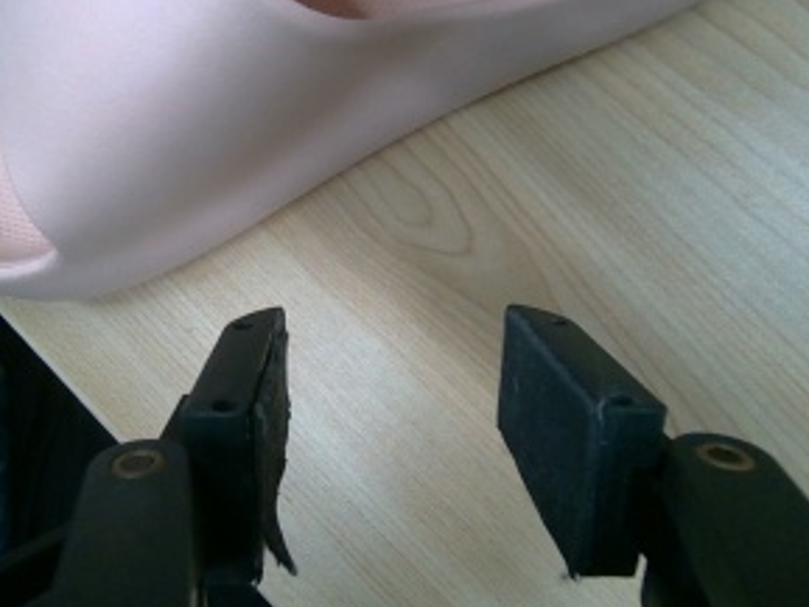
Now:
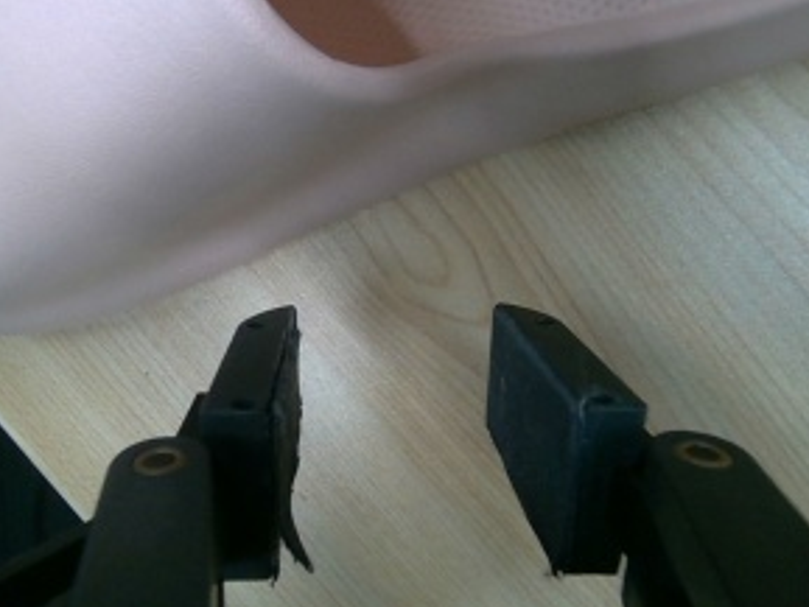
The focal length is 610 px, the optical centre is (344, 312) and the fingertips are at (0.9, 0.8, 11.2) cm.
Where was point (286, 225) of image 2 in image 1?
[293, 182]
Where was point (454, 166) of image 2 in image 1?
[424, 122]
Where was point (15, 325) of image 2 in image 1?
[85, 281]
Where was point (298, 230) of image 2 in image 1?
[303, 188]
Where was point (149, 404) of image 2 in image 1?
[192, 355]
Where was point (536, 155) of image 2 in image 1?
[491, 109]
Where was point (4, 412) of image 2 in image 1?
[73, 377]
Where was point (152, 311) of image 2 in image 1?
[189, 274]
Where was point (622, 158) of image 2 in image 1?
[565, 105]
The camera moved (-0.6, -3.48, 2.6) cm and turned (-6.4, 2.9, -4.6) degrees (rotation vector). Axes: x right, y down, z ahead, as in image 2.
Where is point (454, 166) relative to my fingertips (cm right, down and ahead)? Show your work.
Match in image 1: (424, 122)
Lens distortion: small
Corrected for the turn = (424, 122) rotated by (6.4, -2.9, 4.6) degrees = (414, 52)
Disparity in y = 52 - 166 = -114 px
Pixels from centre = 52 - 312 = -260 px
Depth = (focal length * move down - pixels from centre * move ahead) / disparity = (610 * (-3.48) - (-260) * 2.6) / (-114) = (-2122.8 - (-676)) / (-114) = -1446.8 / (-114) = 12.7 cm
Right of the camera = (x - centre x) * depth / focal length = (454 - 344) * 12.7 / 610 = 2.3 cm
Down from the camera = (y - centre y) * depth / focal length = (166 - 312) * 12.7 / 610 = -3.0 cm
From the fingertips = (right, down, depth) - fingertips = (2.3, -3.0, 12.7) - (0.9, 0.8, 11.2) = (1.4, -3.8, 1.5) cm
Between the fingers? no
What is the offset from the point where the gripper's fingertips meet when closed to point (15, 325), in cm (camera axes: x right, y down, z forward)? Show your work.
Match in image 1: (85, 281)
Lens distortion: small
Corrected for the turn = (85, 281) rotated by (6.4, -2.9, 4.6) degrees = (50, 188)
Disparity in y = 188 - 325 = -137 px
Pixels from centre = 188 - 312 = -124 px
Depth = (focal length * move down - pixels from centre * move ahead) / disparity = (610 * (-3.48) - (-124) * 2.6) / (-137) = (-2122.8 - (-322.4)) / (-137) = -1800.4 / (-137) = 13.1 cm
Right of the camera = (x - centre x) * depth / focal length = (15 - 344) * 13.1 / 610 = -7.1 cm
Down from the camera = (y - centre y) * depth / focal length = (325 - 312) * 13.1 / 610 = 0.3 cm
From the fingertips = (right, down, depth) - fingertips = (-7.1, 0.3, 13.1) - (0.9, 0.8, 11.2) = (-8.0, -0.5, 1.9) cm
Between the fingers? no
